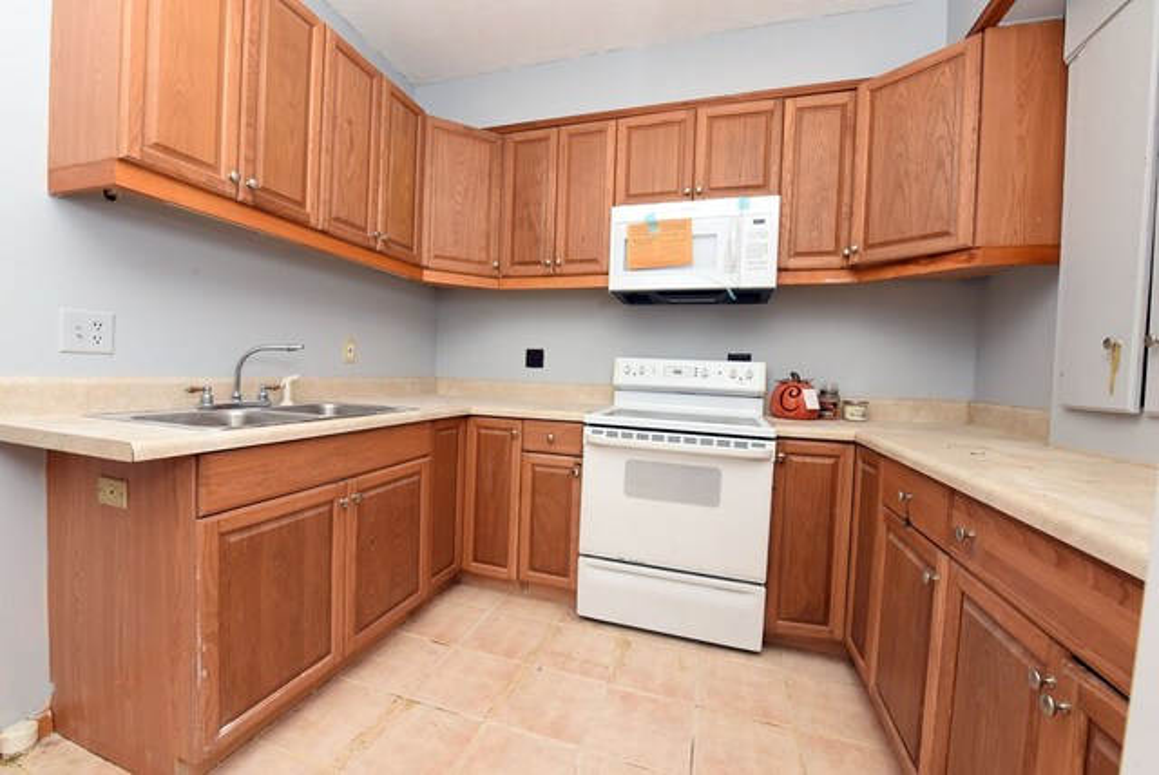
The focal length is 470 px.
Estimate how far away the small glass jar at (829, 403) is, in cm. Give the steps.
Edges: (828, 382), (831, 419)
True size ≈ 16.4 cm
Apparent size = √((831 − 828)² + (419 − 382)²) = 37 px
Depth = focal length × true size / apparent size = 470 × 16.4 / 37 = 208.3 cm
